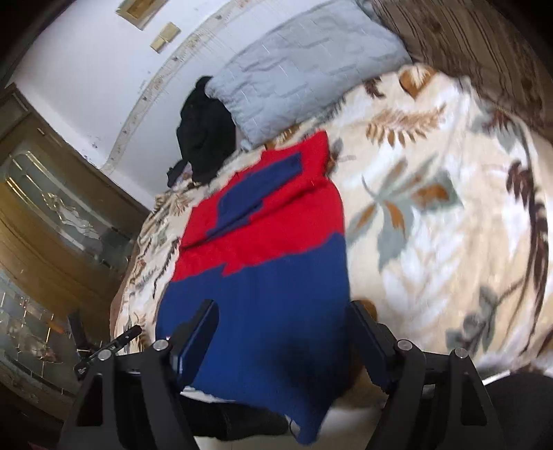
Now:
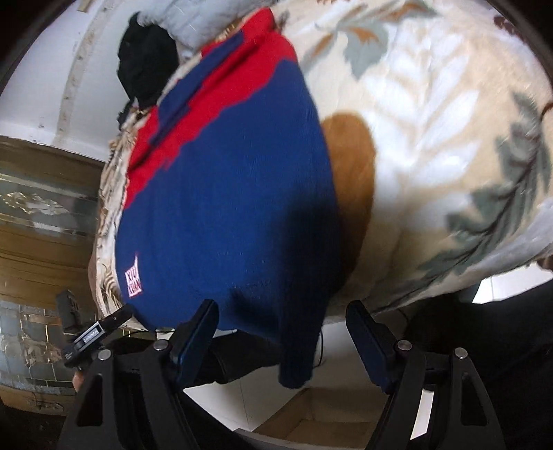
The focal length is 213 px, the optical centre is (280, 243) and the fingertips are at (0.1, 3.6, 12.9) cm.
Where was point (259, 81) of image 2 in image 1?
[314, 239]
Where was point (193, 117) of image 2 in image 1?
[253, 235]
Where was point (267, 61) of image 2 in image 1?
[322, 219]
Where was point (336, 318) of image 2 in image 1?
[338, 406]
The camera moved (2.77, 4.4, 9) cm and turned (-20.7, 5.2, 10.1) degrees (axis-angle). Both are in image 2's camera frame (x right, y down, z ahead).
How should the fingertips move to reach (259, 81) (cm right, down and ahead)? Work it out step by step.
In image 1: (314, 239)
Lens distortion: too large to triangulate
Estimated depth: about 14.6 cm
Right of the camera: about -1.9 cm
Down from the camera: about -14.2 cm
Offset = (right, down, depth) - fingertips = (-1.9, -14.2, 14.6) - (0.1, 3.6, 12.9) = (-2.0, -17.8, 1.7) cm
Between the fingers? no
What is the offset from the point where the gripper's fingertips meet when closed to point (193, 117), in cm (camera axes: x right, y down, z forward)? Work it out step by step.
In image 1: (253, 235)
Lens distortion: too large to triangulate
Estimated depth: about 22.7 cm
Right of the camera: about -11.5 cm
Down from the camera: about -16.7 cm
Offset = (right, down, depth) - fingertips = (-11.5, -16.7, 22.7) - (0.1, 3.6, 12.9) = (-11.6, -20.3, 9.8) cm
Between the fingers? no
